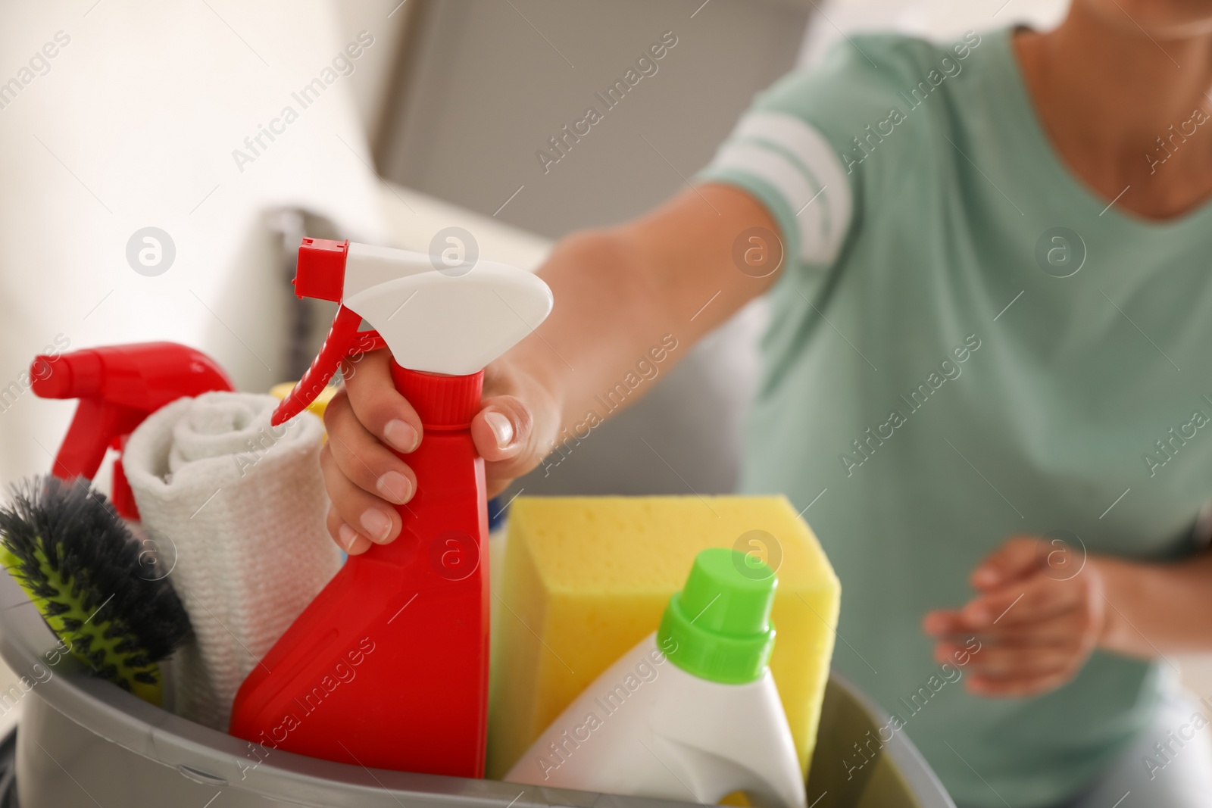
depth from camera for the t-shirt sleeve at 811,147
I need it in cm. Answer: 75.6 cm
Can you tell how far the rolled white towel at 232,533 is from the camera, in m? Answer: 0.385 m
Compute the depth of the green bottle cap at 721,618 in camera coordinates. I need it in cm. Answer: 39.9 cm
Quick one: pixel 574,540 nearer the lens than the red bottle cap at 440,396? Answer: no
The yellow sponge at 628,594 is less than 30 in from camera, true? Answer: yes
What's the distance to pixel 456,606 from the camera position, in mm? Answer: 387 mm
